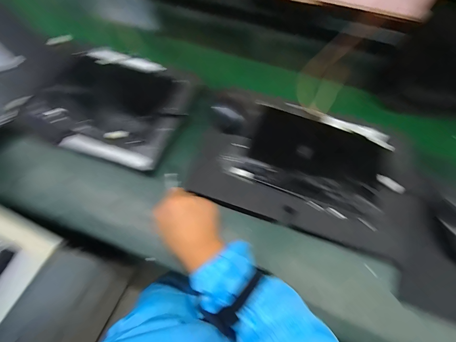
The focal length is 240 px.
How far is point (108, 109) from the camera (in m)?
0.490
